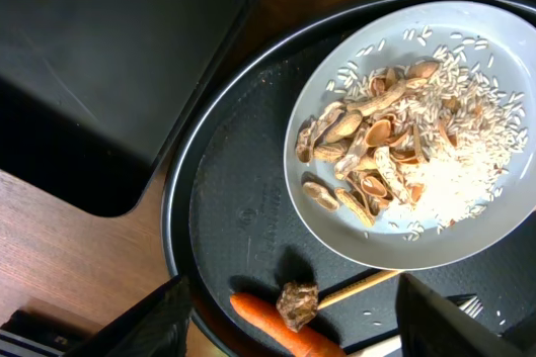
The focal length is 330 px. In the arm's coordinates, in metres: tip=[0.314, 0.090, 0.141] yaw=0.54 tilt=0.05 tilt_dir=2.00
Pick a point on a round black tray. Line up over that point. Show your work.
Round black tray: pixel (188, 195)
Spot straight below the gripper: (293, 145)
Gap right in the picture ≈ -0.079 m
Gap up in the picture ≈ -0.044 m
Picture right, in the arm's axes = (cos(yaw), sin(yaw)) = (cos(0.54), sin(0.54)) = (0.858, 0.514)
Picture up, in the arm's axes = (-sin(yaw), cos(yaw)) = (-0.514, 0.858)
Move = gap right × picture right + gap up × picture up = -0.079 × (0.858, 0.514) + (-0.044) × (-0.514, 0.858) = (-0.045, -0.078) m
Goal = tip + move = (0.314, 0.090) + (-0.045, -0.078) = (0.269, 0.012) m
Distance to move = √((-0.045)² + (-0.078)²) = 0.090 m
Lined up to begin with (within 0.02 m)? 0.090 ≥ 0.02, so no
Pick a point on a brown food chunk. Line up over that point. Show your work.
Brown food chunk: pixel (297, 303)
Spot straight below the gripper: (293, 145)
Gap right in the picture ≈ 0.003 m
Gap up in the picture ≈ -0.136 m
Picture right, in the arm's axes = (cos(yaw), sin(yaw)) = (cos(0.54), sin(0.54)) = (0.858, 0.514)
Picture up, in the arm's axes = (-sin(yaw), cos(yaw)) = (-0.514, 0.858)
Move = gap right × picture right + gap up × picture up = 0.003 × (0.858, 0.514) + (-0.136) × (-0.514, 0.858) = (0.072, -0.115) m
Goal = tip + move = (0.314, 0.090) + (0.072, -0.115) = (0.386, -0.025) m
Distance to move = √(0.072² + (-0.115)²) = 0.136 m
Lined up to begin with (within 0.02 m)? 0.136 ≥ 0.02, so no
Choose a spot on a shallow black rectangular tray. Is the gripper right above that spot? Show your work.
Shallow black rectangular tray: pixel (92, 84)
Spot straight below the gripper: (293, 145)
Gap right in the picture ≈ -0.134 m
Gap up in the picture ≈ 0.037 m
Picture right, in the arm's axes = (cos(yaw), sin(yaw)) = (cos(0.54), sin(0.54)) = (0.858, 0.514)
Picture up, in the arm's axes = (-sin(yaw), cos(yaw)) = (-0.514, 0.858)
Move = gap right × picture right + gap up × picture up = -0.134 × (0.858, 0.514) + 0.037 × (-0.514, 0.858) = (-0.134, -0.037) m
Goal = tip + move = (0.314, 0.090) + (-0.134, -0.037) = (0.180, 0.053) m
Distance to move = √((-0.134)² + (-0.037)²) = 0.139 m
Lined up (within 0.02 m)? 0.139 ≥ 0.02, so no
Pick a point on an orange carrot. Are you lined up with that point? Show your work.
Orange carrot: pixel (270, 319)
Spot straight below the gripper: (293, 145)
Gap right in the picture ≈ -0.019 m
Gap up in the picture ≈ -0.153 m
Picture right, in the arm's axes = (cos(yaw), sin(yaw)) = (cos(0.54), sin(0.54)) = (0.858, 0.514)
Picture up, in the arm's axes = (-sin(yaw), cos(yaw)) = (-0.514, 0.858)
Move = gap right × picture right + gap up × picture up = -0.019 × (0.858, 0.514) + (-0.153) × (-0.514, 0.858) = (0.062, -0.141) m
Goal = tip + move = (0.314, 0.090) + (0.062, -0.141) = (0.376, -0.051) m
Distance to move = √(0.062² + (-0.141)²) = 0.154 m
Lined up (within 0.02 m)? 0.154 ≥ 0.02, so no
